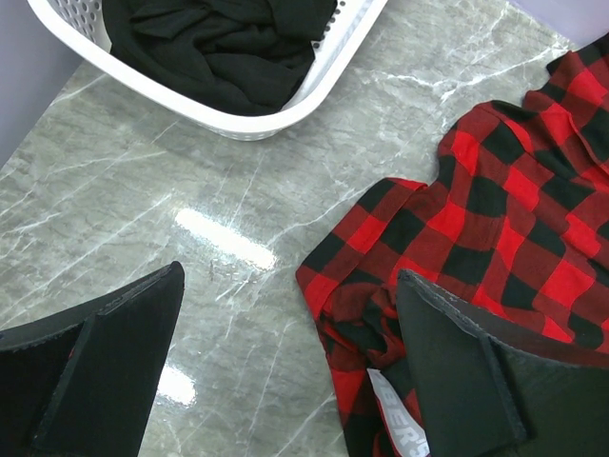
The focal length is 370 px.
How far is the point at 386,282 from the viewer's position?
0.34 meters

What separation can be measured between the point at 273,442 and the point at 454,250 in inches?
9.46

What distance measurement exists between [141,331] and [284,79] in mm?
270

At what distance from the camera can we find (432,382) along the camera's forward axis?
107 mm

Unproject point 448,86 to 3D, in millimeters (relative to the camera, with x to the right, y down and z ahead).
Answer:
(158, -157, 401)

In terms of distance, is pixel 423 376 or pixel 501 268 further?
pixel 501 268

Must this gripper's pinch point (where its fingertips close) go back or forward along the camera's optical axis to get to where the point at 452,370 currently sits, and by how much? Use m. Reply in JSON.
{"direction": "back", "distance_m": 0.056}

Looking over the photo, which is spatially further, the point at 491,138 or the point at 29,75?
the point at 491,138

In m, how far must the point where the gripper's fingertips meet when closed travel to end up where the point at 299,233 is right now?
0.20

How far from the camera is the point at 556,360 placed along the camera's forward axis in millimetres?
62

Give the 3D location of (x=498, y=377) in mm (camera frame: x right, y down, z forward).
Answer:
(38, 28, 71)

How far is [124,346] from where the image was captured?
102 mm

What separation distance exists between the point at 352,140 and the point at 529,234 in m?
0.20

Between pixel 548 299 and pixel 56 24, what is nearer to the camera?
pixel 56 24

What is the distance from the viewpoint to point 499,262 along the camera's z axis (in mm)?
359

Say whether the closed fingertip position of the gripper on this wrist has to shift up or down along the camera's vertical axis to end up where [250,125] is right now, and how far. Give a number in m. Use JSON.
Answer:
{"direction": "up", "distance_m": 0.092}

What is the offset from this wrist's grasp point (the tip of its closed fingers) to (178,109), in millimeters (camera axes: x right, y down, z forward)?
(-80, -102, 106)

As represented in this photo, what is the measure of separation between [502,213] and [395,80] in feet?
0.58

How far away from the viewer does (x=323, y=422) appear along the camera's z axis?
325mm

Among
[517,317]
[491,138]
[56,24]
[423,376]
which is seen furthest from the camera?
[491,138]

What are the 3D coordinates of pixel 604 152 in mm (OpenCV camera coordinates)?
(303, -78, 370)

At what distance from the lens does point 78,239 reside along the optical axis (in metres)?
0.32

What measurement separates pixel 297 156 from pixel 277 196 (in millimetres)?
45

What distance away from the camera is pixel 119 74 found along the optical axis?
0.25 metres

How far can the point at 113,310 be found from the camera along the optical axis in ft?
0.32

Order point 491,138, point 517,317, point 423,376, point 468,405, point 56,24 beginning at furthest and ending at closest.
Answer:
point 491,138 > point 517,317 > point 56,24 > point 423,376 > point 468,405

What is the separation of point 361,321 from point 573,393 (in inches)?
10.02
